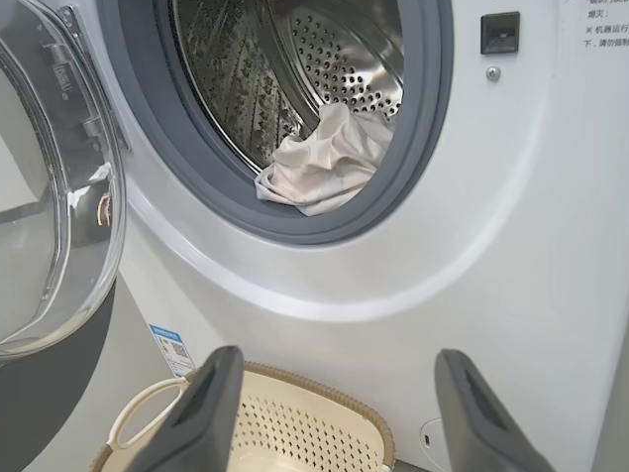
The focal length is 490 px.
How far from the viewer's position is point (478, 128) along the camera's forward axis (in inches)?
11.93

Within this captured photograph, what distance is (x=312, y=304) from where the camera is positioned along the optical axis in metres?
0.459

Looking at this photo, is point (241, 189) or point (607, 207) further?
point (241, 189)

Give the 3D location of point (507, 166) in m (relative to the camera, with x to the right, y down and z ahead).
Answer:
(0.121, -0.043, 0.300)

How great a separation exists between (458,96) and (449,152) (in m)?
0.037

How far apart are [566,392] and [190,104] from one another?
16.55 inches

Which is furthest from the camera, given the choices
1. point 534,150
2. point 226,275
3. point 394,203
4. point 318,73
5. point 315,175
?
point 318,73

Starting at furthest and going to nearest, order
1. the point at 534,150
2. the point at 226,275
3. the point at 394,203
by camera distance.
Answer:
the point at 226,275 → the point at 394,203 → the point at 534,150

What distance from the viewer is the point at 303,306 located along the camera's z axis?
463mm

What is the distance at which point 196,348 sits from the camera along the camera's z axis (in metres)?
0.605

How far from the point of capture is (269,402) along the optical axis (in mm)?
531

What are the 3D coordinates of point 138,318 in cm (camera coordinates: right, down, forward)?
(-32.9, 15.5, 88.8)

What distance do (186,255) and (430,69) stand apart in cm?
32.5

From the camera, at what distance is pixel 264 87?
2.075 feet

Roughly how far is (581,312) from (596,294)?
0.70 inches

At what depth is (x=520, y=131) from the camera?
286mm

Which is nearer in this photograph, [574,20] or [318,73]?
[574,20]

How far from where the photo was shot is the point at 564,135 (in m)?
0.264

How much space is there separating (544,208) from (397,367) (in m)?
0.200

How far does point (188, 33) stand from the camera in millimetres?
494

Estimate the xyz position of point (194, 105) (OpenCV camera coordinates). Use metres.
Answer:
(-0.119, -0.130, 0.492)

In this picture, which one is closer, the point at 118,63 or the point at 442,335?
the point at 442,335

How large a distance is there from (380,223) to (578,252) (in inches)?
5.68
